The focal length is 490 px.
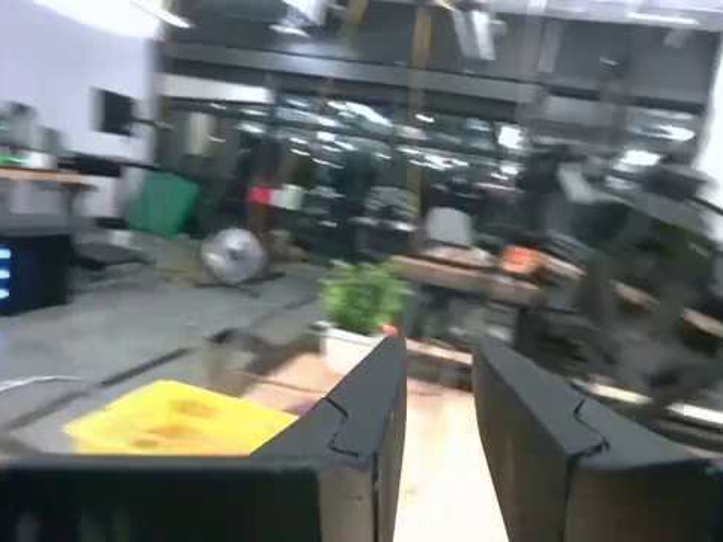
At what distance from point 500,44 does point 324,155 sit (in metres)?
1.799

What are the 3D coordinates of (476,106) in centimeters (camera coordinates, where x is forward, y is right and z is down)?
(405.7, 97.5, -139.1)

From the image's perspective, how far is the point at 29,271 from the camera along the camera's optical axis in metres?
3.148

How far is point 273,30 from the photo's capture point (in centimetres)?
453.3

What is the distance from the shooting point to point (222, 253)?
429.6cm

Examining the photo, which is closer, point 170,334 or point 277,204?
point 170,334

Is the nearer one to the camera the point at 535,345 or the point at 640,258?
the point at 640,258

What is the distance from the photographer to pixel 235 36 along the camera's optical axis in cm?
462.3

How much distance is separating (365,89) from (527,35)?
4.712 feet

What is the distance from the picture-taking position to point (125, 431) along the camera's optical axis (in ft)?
1.416

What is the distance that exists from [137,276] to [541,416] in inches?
186.77

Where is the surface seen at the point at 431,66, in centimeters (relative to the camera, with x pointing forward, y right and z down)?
(414.2, 60.4, -174.6)

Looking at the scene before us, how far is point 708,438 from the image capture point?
0.626 meters

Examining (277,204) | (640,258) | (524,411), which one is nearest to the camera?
(524,411)

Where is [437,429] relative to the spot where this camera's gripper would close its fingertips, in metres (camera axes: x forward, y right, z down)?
(0.474, 0.074, 0.172)

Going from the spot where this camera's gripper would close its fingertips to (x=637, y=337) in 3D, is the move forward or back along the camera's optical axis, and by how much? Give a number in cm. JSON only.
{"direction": "forward", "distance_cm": 33.3}

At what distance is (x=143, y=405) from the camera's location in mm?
452

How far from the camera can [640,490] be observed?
0.044 m

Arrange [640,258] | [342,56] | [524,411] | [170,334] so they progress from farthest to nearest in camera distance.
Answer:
[342,56]
[170,334]
[640,258]
[524,411]

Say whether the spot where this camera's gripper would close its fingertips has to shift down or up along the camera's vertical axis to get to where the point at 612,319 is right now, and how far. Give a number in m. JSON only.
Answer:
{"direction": "down", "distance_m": 0.027}

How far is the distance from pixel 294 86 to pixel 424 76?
1217 millimetres

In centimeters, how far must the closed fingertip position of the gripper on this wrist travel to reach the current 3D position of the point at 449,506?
38.7

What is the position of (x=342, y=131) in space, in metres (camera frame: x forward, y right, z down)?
(4.493, -0.164, -1.273)

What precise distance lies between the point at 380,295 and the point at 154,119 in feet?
16.319

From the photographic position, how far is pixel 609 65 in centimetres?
361.1

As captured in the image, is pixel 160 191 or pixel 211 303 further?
pixel 160 191

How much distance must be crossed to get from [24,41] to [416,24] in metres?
3.108
